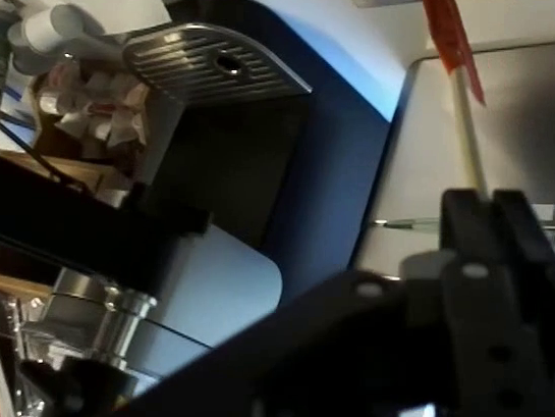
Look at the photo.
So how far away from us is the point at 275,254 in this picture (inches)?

Roughly 26.3in

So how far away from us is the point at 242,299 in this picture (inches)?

Roughly 25.1in

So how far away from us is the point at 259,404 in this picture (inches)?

Roughly 3.8in

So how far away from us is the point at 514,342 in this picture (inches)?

Roughly 3.9in

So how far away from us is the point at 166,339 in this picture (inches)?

Roughly 23.0in

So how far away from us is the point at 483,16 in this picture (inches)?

Roughly 22.4in

